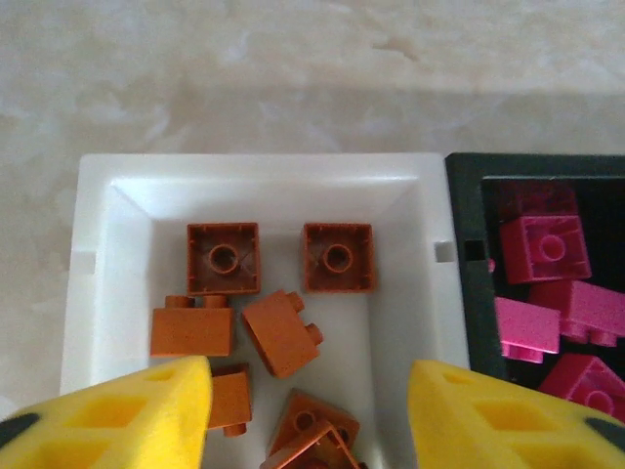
gripper lateral delta to the white tray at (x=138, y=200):
6.1 cm left
finger-to-pink brick at (x=543, y=248) gap:
15.3 cm
required lateral move for the pink lego at (x=528, y=326):
right
Wrist camera up/down from the gripper axis toward the white tray:
up
